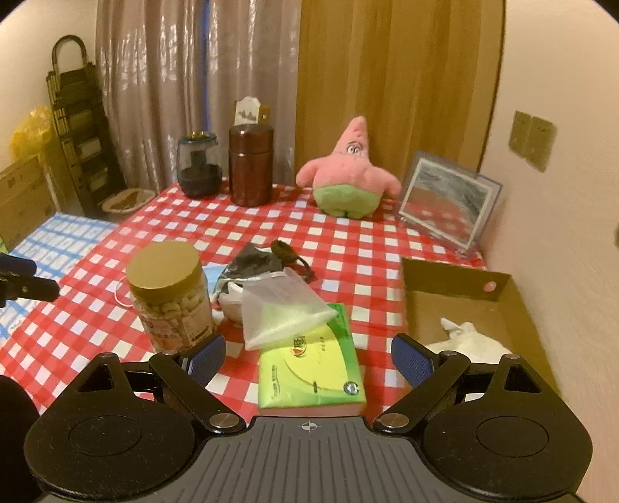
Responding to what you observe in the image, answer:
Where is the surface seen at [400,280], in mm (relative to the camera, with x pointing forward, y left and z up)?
(394, -131, -18)

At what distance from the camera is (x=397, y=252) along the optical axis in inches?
22.15

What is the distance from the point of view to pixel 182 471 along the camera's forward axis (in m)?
0.039

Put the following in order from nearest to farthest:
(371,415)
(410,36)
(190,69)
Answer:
1. (371,415)
2. (410,36)
3. (190,69)

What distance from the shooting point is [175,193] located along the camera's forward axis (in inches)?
29.05

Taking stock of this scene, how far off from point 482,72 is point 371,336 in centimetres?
66.6

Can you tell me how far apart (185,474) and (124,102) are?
2.358 m

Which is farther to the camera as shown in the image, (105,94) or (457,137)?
(105,94)

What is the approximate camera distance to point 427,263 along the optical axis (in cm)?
43.2

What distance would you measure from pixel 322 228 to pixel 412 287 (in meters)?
0.243

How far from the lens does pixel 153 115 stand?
157.4 centimetres

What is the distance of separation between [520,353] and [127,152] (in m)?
2.513

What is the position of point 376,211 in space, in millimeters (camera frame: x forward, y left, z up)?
(695, -168, 140)

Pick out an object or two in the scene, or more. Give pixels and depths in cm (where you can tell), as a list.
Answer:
- green tissue pack [310,372]: 25.4 cm
- cardboard box [453,281]: 44.2 cm
- pink plush star [350,174]: 59.4 cm
- clear plastic bag [281,310]
- gold-lidded jar [170,294]: 27.9 cm

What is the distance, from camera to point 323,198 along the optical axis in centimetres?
63.8

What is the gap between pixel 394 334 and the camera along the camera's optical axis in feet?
1.311

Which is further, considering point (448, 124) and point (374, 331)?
point (448, 124)

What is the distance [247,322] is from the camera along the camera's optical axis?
0.304 metres
